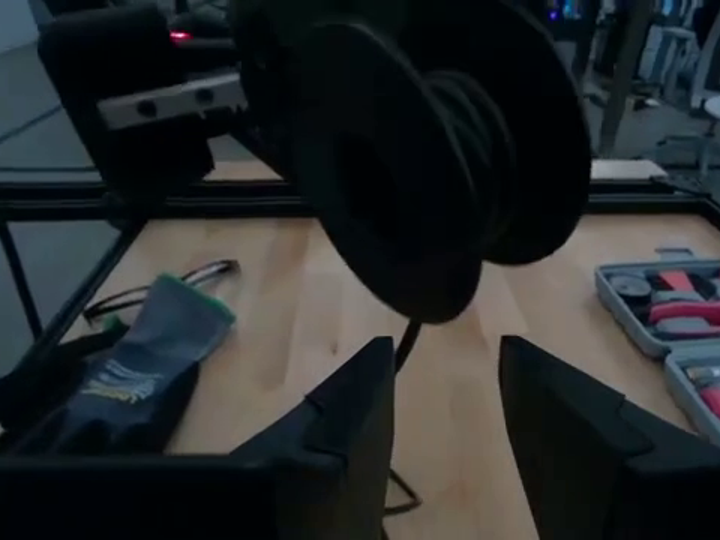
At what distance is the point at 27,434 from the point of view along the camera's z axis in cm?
30.9

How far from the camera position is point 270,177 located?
0.701 metres

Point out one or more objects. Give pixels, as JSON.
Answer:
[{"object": "black reel", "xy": [366, 165]}]

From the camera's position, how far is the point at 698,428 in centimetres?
32.9

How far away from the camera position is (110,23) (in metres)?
0.166

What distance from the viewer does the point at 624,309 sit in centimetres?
42.0

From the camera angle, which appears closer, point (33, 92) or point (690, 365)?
point (690, 365)

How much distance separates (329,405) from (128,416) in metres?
0.314

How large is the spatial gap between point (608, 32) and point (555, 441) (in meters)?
3.398

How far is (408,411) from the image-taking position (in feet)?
1.200

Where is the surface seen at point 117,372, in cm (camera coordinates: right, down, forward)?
(-17.5, 7.5, 36.7)

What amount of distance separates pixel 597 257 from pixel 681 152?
9.594ft

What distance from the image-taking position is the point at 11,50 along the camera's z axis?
15.692ft

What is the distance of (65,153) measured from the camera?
2.893m

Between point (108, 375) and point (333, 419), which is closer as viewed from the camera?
point (333, 419)

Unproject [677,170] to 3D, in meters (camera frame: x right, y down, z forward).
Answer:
(1.793, -0.565, 2.589)

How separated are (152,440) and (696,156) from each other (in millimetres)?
3282
